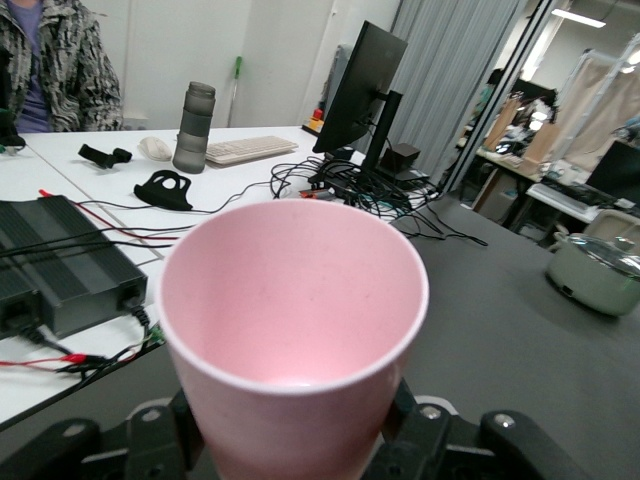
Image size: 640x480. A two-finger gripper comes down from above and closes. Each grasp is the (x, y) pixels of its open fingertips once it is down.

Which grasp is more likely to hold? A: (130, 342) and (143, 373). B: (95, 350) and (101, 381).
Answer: B

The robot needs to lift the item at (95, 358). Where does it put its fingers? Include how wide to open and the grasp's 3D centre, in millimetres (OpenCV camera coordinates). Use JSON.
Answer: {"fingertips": [[93, 349], [102, 383]], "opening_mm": 54, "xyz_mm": [-268, 144, 457]}

